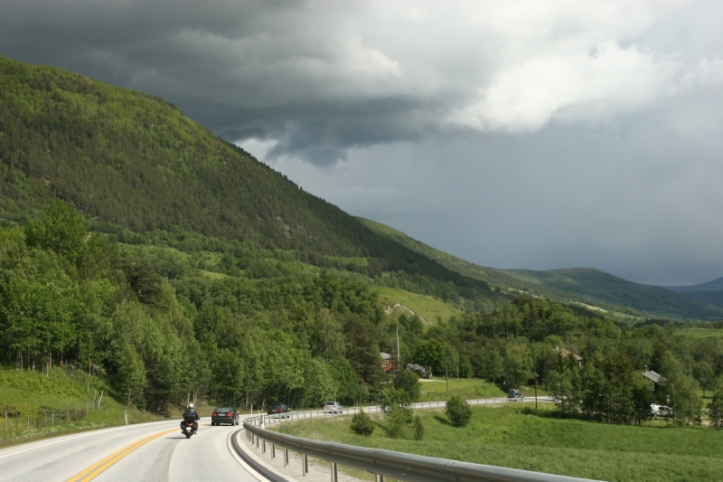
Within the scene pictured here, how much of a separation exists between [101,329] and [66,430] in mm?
34373

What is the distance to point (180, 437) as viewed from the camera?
122ft

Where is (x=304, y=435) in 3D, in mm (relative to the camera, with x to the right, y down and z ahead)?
(-2926, 9906, 32188)

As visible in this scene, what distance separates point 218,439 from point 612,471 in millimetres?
29466

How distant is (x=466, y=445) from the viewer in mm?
62312

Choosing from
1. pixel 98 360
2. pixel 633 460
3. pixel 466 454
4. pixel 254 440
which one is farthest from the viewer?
pixel 98 360

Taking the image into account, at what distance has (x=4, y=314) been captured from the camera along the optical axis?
225 feet

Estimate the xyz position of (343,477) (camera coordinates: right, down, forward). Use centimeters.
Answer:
(-45, 608, 1622)

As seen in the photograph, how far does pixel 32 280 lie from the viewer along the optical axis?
77750mm

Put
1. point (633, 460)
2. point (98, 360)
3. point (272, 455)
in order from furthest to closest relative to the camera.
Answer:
point (98, 360)
point (633, 460)
point (272, 455)

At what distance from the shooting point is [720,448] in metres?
77.3

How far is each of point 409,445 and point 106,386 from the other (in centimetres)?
4115

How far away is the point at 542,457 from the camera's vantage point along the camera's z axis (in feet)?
170

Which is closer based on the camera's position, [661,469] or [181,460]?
[181,460]

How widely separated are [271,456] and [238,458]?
4.59 feet

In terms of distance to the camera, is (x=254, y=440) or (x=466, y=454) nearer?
(x=254, y=440)

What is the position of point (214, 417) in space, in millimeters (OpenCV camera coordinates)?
(-12576, 15091, 54062)

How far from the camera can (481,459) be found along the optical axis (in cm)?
3819

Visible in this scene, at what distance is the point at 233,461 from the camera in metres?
21.5

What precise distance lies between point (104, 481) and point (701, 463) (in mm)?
53774

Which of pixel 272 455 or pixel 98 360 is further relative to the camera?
pixel 98 360

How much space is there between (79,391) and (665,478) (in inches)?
2174

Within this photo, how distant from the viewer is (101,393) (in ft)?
218
